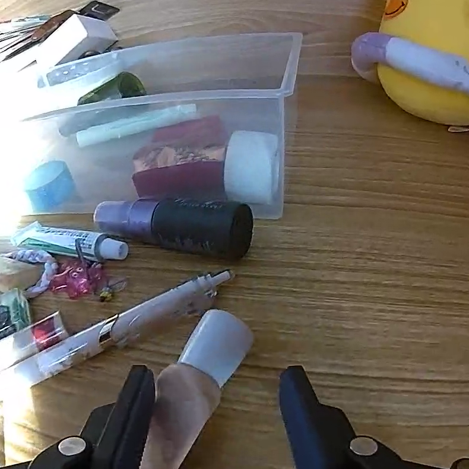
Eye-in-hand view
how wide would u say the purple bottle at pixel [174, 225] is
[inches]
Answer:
1 inch.
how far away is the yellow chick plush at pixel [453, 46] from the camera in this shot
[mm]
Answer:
171 millimeters.
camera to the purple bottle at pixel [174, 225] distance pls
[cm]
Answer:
17 centimeters.
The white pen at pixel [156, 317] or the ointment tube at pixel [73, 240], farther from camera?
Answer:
The ointment tube.
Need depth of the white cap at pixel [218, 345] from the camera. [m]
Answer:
0.13 meters.
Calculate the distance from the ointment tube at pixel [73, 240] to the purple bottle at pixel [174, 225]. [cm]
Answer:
6 centimeters.
